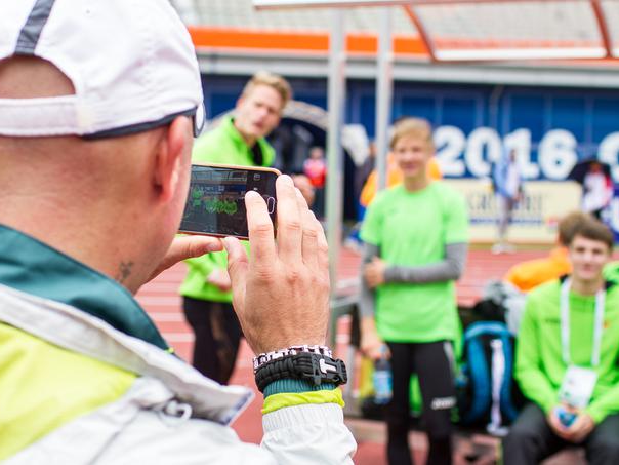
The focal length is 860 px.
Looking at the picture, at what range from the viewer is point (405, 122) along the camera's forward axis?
435 cm

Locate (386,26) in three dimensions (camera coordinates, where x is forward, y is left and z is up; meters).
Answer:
(5.25, -0.47, 1.25)

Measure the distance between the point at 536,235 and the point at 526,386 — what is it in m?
13.4

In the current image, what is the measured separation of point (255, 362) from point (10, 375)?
393 mm

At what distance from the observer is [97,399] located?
0.80 metres

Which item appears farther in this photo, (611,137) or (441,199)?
(611,137)

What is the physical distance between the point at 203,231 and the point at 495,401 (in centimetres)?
325

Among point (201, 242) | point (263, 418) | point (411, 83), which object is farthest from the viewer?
point (411, 83)

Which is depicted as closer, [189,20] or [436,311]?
[436,311]

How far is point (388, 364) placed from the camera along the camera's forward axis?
4.50 m

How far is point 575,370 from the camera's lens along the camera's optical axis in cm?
411

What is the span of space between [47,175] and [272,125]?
337 centimetres

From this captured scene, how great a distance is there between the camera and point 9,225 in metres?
0.90

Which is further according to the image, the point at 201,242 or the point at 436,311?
the point at 436,311

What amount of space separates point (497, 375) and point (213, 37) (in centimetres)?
1343

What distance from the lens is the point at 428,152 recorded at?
4289mm

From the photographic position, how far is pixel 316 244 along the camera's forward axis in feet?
3.71

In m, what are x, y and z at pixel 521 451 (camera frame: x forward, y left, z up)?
(3.90, -0.95, -0.98)

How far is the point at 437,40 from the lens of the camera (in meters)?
5.18

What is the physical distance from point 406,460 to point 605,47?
2.41 m

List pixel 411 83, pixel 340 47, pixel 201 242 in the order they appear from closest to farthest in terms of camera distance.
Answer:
pixel 201 242 → pixel 340 47 → pixel 411 83

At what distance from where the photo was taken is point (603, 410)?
3940 millimetres

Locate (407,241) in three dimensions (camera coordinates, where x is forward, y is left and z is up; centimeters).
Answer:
(424, -48, -5)
